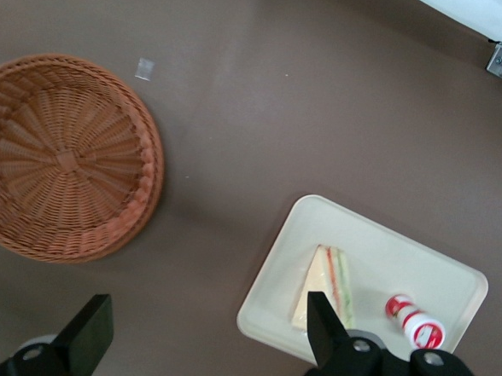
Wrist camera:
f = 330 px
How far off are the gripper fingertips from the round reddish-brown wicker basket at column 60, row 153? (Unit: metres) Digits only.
0.427
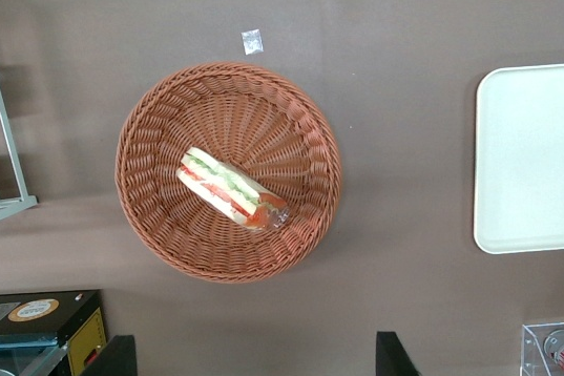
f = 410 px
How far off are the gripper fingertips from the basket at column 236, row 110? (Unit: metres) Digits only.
0.425
